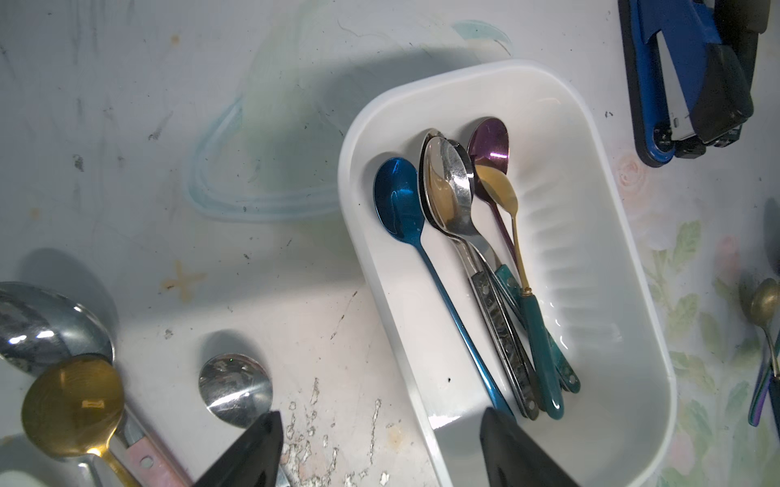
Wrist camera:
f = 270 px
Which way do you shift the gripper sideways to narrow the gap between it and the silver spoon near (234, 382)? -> left
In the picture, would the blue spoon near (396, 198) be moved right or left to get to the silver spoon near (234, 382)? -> left
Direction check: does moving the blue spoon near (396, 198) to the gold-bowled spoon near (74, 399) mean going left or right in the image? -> left
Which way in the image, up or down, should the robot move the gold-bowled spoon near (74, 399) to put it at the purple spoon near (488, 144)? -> up
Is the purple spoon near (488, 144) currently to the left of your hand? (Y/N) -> N
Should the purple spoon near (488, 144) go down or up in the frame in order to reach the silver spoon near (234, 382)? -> down
